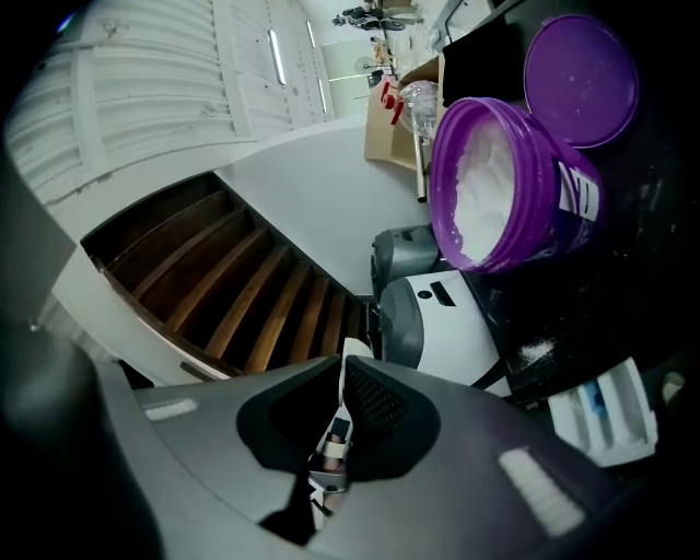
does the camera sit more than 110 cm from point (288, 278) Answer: yes
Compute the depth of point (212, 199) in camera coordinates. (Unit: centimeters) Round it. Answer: 110 cm
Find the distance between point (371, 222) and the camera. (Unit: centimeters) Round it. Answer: 144 cm
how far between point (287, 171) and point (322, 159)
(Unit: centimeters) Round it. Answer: 32 cm
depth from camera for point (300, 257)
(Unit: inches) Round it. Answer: 66 in
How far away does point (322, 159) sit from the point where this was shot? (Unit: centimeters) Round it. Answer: 116 cm
